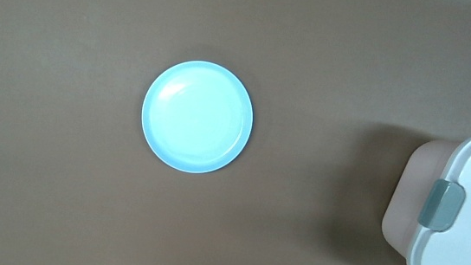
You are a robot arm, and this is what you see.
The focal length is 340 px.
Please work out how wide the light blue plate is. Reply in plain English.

Just about 0.185 m.

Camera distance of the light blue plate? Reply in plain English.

0.571 m.

